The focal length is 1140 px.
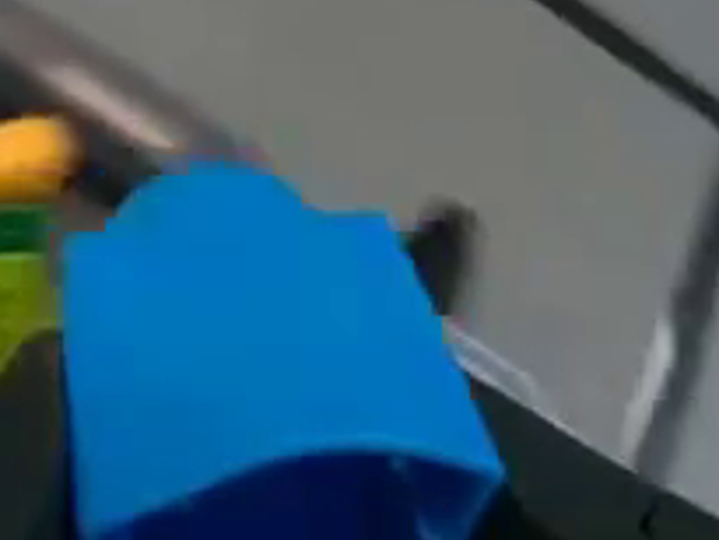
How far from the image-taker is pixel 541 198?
6.171ft

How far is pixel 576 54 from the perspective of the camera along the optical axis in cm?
207.0

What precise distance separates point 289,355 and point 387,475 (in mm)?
17

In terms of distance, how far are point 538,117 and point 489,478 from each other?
1918 millimetres

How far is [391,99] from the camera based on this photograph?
5.975ft

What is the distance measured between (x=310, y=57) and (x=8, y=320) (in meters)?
1.422

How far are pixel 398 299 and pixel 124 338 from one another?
0.89 inches

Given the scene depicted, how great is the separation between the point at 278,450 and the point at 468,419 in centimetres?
1.5

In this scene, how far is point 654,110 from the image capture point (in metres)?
2.097

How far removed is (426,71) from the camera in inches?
74.21

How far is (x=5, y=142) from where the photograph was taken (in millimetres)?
440

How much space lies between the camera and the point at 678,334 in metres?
1.893

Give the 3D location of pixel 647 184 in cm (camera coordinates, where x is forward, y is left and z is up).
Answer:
(201.0, -46.2, 14.6)

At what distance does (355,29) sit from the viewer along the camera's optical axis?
184.9 cm

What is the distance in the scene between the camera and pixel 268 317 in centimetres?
9.2

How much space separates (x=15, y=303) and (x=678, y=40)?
6.542ft

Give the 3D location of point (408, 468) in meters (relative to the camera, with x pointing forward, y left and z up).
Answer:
(0.097, -0.003, -0.016)

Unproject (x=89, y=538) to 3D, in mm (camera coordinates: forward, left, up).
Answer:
(77, 18, -18)
